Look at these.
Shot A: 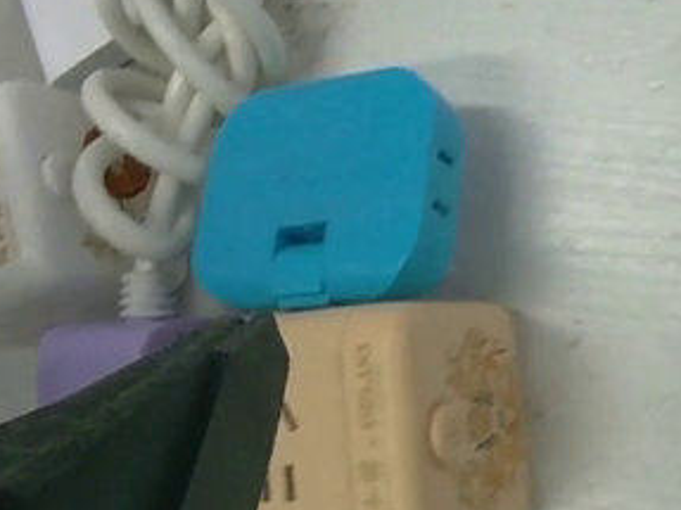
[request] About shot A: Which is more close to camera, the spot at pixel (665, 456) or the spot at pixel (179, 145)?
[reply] The spot at pixel (665, 456)
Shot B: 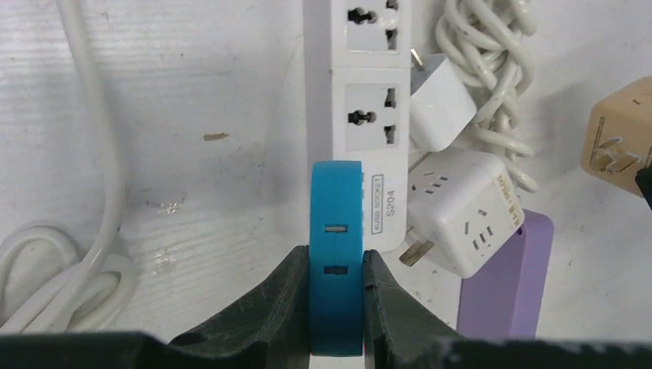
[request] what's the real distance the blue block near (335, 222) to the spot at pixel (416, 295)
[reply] 20.3 cm
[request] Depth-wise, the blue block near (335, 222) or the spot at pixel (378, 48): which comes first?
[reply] The blue block near (335, 222)
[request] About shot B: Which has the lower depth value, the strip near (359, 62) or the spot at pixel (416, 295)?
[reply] The strip near (359, 62)
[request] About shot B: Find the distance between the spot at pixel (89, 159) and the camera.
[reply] 20.2 cm
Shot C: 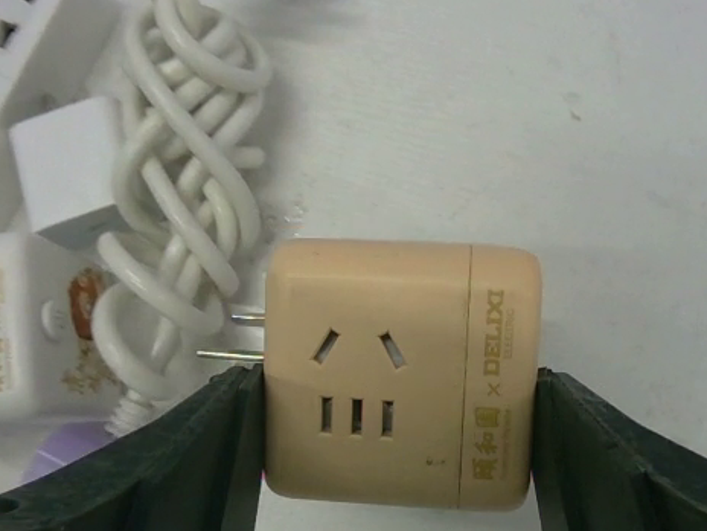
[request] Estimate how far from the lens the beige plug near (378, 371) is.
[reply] 13.2 cm
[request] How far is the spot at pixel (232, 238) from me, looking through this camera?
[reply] 23.1 cm
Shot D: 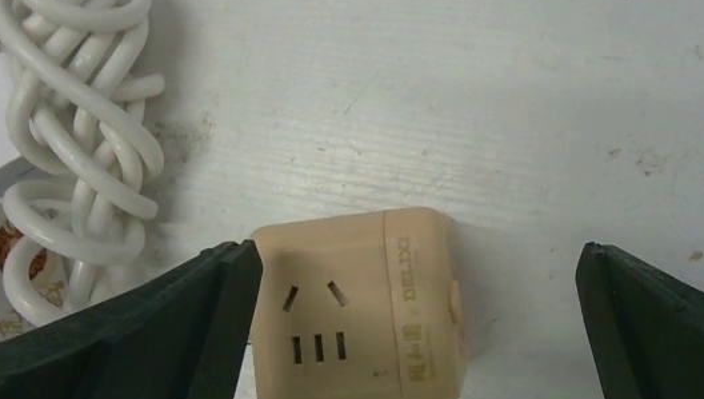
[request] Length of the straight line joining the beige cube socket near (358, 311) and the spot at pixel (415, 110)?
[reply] 8.7 cm
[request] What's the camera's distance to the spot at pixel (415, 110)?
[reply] 21.9 cm
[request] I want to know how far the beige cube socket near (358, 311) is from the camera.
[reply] 16.6 cm
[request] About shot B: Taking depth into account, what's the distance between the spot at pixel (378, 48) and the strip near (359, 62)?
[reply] 1.3 cm
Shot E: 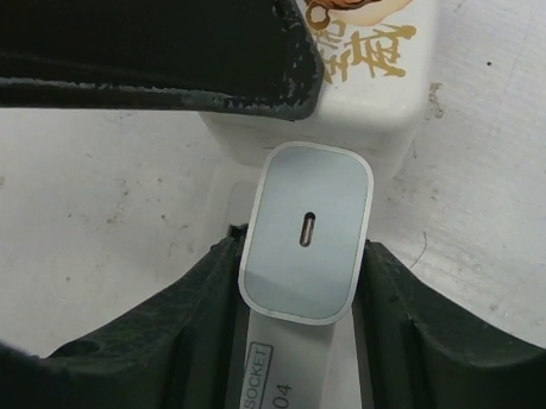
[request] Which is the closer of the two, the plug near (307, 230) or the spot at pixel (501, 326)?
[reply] The plug near (307, 230)
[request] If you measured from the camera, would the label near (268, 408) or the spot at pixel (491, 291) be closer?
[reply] The label near (268, 408)
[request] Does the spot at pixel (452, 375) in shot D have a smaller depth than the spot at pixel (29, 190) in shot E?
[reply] Yes
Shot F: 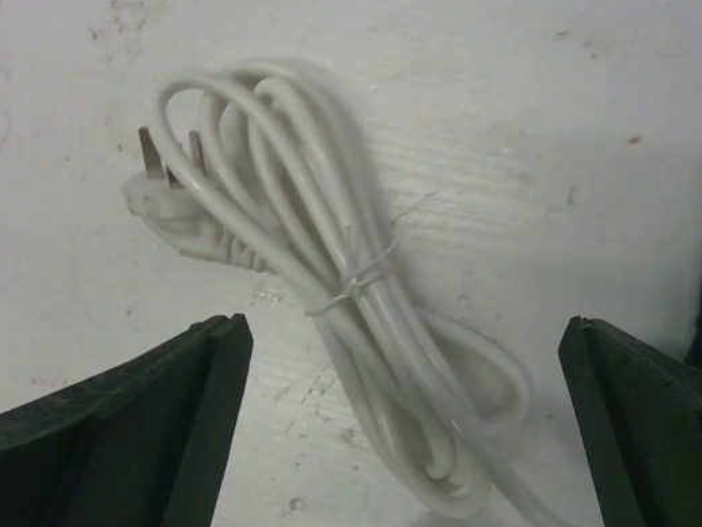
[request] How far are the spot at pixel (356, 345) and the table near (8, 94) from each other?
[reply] 18.5 cm
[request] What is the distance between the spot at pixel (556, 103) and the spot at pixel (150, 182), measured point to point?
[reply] 15.0 cm
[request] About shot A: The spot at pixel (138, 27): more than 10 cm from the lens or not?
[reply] Yes
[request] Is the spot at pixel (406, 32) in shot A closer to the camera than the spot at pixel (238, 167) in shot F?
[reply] No
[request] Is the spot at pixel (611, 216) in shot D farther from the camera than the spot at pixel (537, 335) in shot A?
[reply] No
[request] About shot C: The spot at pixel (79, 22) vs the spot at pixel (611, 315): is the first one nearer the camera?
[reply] No
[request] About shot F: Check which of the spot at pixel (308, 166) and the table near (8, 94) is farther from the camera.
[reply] The table near (8, 94)
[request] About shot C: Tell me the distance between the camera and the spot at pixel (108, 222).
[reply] 24.3 cm
